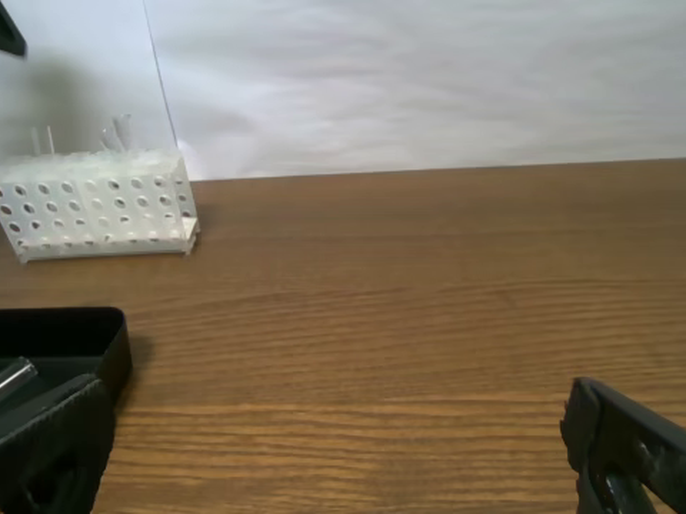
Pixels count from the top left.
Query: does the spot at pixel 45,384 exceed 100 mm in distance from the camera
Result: yes
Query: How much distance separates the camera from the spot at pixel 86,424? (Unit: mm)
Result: roughly 89 mm
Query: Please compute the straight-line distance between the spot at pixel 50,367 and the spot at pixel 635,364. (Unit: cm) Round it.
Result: roughly 42 cm
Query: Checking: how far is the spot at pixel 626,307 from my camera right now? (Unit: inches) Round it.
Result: roughly 15 in
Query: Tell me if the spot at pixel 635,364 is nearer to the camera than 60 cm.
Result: yes
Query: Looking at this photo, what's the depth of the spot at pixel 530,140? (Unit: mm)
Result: roughly 611 mm
